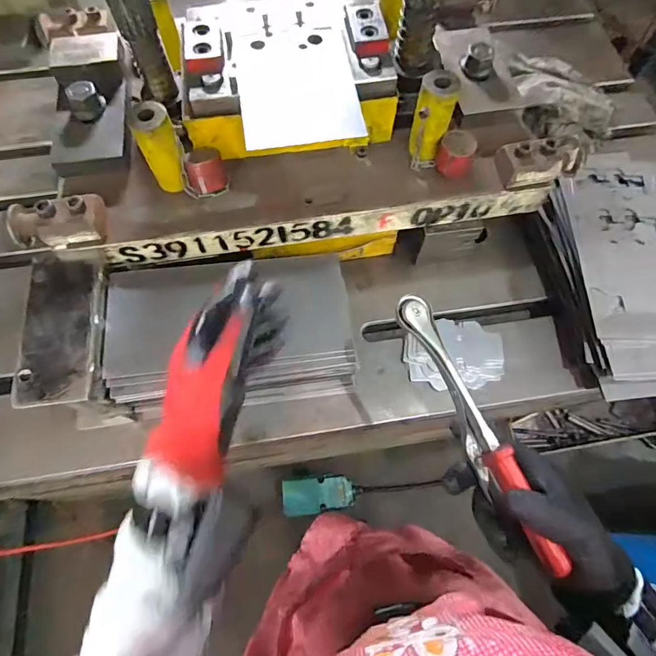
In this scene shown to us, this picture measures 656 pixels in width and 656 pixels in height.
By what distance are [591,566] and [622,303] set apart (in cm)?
34.7

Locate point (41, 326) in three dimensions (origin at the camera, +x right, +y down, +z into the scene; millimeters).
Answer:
(-284, -3, 445)

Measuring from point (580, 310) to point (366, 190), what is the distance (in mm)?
305

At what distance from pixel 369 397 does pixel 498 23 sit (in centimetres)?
78.8

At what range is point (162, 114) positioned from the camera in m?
0.43

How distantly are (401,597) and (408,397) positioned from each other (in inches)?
8.14

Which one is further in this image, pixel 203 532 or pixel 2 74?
pixel 2 74

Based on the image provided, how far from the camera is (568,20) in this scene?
0.82m

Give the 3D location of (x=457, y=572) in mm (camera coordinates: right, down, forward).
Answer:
(144, 267, 511)

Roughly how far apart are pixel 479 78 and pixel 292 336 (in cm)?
40.1

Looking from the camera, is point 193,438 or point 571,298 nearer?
point 193,438

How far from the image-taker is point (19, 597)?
127.3cm

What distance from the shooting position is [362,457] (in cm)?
129.9

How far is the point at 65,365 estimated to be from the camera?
439mm

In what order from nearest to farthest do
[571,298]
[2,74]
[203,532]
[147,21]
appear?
[203,532]
[147,21]
[571,298]
[2,74]

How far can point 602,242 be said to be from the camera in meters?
0.56

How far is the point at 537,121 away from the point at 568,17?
330 mm

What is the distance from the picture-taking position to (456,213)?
0.54 meters

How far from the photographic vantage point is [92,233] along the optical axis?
469mm

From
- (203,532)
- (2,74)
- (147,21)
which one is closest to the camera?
(203,532)

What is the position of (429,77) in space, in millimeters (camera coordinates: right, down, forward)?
(105, -261, 445)

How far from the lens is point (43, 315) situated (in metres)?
0.45
